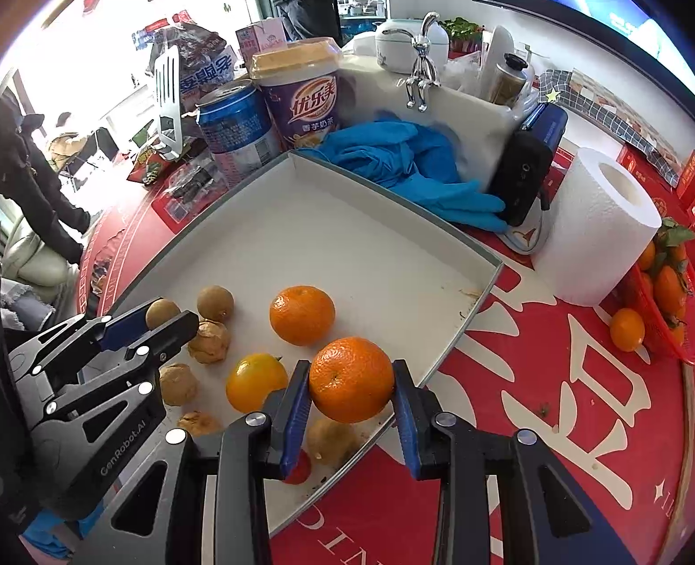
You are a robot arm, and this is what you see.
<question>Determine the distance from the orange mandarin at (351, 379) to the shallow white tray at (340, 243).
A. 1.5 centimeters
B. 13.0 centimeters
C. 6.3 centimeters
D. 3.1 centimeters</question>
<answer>B.</answer>
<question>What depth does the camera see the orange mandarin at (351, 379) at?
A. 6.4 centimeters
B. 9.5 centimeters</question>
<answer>B.</answer>
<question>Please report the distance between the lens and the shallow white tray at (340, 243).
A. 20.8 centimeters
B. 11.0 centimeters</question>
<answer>A.</answer>
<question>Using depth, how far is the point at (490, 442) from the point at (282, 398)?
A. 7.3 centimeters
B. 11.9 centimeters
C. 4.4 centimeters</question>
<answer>A.</answer>
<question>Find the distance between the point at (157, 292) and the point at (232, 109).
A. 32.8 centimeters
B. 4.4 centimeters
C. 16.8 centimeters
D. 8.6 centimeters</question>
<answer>C.</answer>
